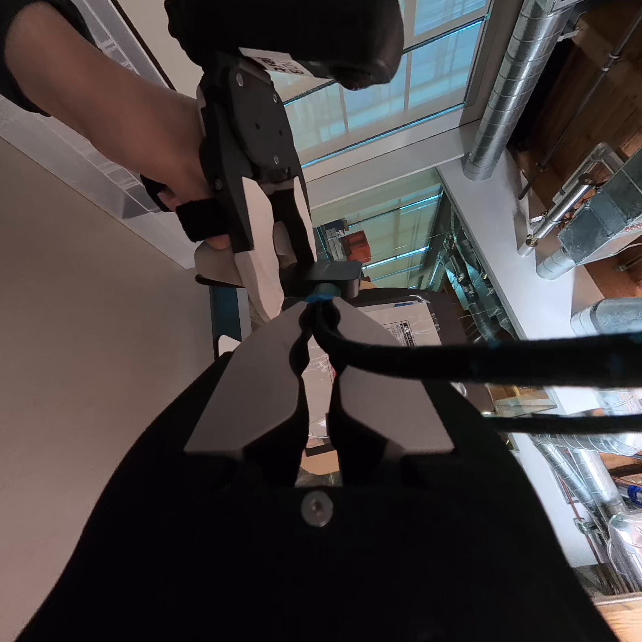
Input: How far is point [256, 388] from me, looking through this camera?
(A) 3.2 in
(B) 1.7 in
(C) 11.6 in
(D) 6.0 in
Output: A
Input: Judging from the image, how far is point [256, 388] from point [152, 223]?
(A) 3.7 in
(B) 7.7 in
(C) 16.2 in
Output: C
Input: which of point [19, 156] and point [410, 45] does the camera see from farther away
(A) point [410, 45]
(B) point [19, 156]
Output: A
Input: Find the distance between point [334, 233] and the camera.
(A) 440.9 in
(B) 753.9 in
(C) 150.8 in
(D) 257.8 in
Output: C
Input: Depth order question: does point [35, 567] come after point [152, 223] going away from the camera?
(A) Yes
(B) No
Output: B
